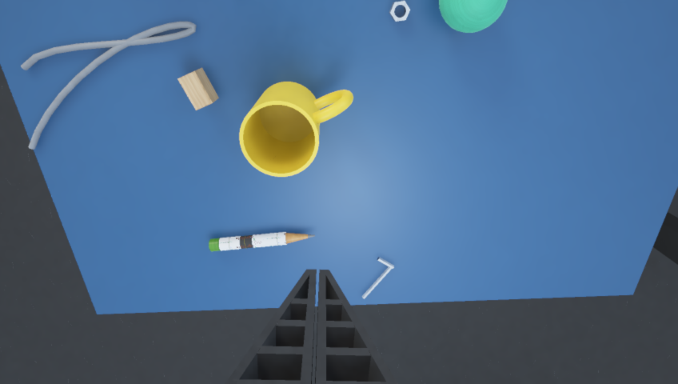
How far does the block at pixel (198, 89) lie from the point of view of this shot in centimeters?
About 35.2 cm.

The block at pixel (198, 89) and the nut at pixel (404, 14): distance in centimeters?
About 20.4 cm.

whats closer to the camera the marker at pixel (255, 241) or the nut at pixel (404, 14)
The nut.

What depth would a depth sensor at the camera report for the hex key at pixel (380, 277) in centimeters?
About 48.2 cm.

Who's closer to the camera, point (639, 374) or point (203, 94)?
Point (203, 94).

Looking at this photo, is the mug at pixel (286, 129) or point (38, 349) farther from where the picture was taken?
Point (38, 349).

